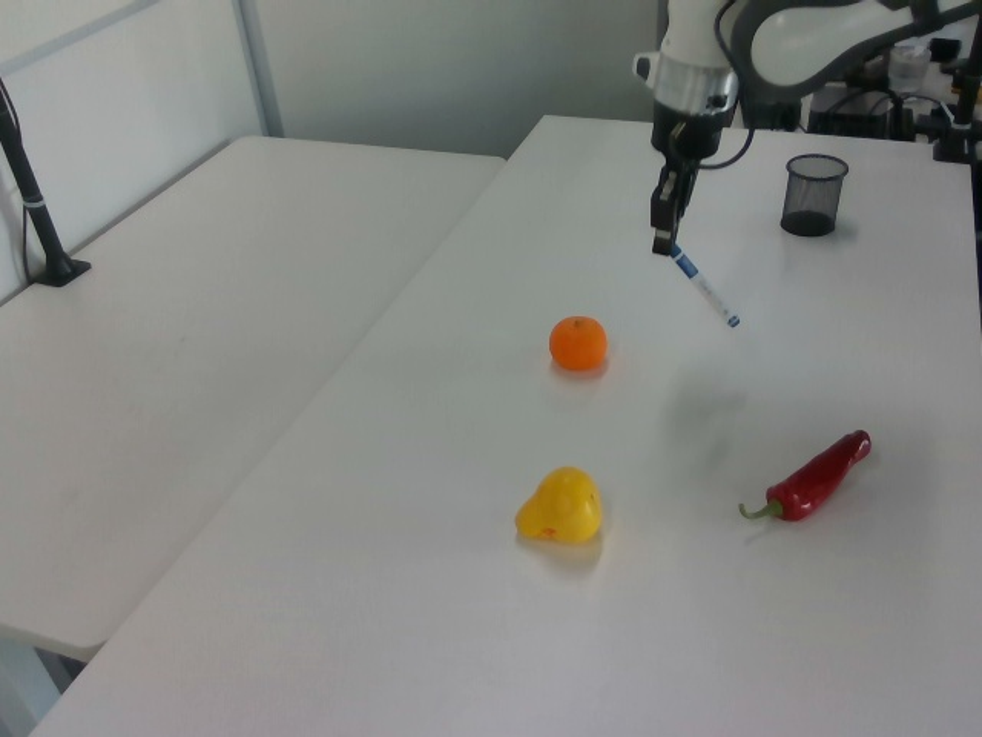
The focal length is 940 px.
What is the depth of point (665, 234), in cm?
108.4
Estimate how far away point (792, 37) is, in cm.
81.7
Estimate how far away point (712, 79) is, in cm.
94.9
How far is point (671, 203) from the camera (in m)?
1.012
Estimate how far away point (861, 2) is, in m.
0.797
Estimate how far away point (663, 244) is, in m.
1.089
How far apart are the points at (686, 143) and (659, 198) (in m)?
0.064
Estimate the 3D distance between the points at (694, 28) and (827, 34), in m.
0.153
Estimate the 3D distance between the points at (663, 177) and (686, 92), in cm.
9.8
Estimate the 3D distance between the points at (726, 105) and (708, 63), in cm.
5.5
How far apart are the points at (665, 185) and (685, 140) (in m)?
0.052
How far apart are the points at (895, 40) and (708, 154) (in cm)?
23.8
